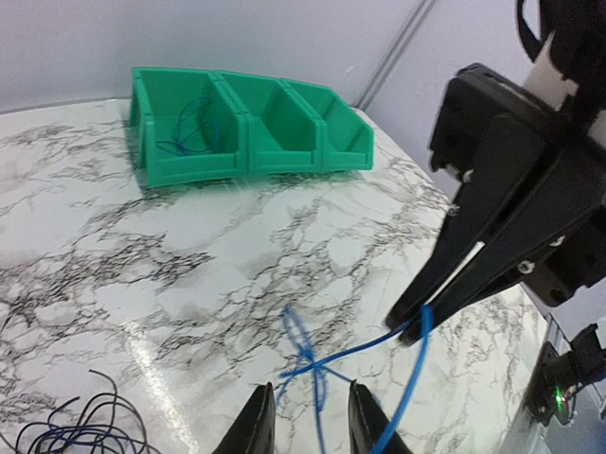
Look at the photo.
### Could you estimate how far the spot at (212, 236) is from the camera?
The spot at (212, 236) sits about 33.1 centimetres away.

### Could you estimate how far the spot at (256, 191) is from the camera?
The spot at (256, 191) sits about 40.8 centimetres away.

### Could you estimate how far the spot at (233, 346) is from the camera?
The spot at (233, 346) sits about 26.4 centimetres away.

### Could you estimate how far the spot at (477, 68) is from the camera?
The spot at (477, 68) sits about 10.5 centimetres away.

### Could you estimate how far the spot at (209, 300) is from the camera?
The spot at (209, 300) sits about 28.3 centimetres away.

### Could you estimate how far the spot at (240, 293) is from the camera?
The spot at (240, 293) sits about 30.3 centimetres away.

### distance camera the spot at (128, 192)
About 31.6 centimetres.

### Distance from the spot at (233, 346) to the spot at (209, 300)?
They're about 4.9 centimetres apart.

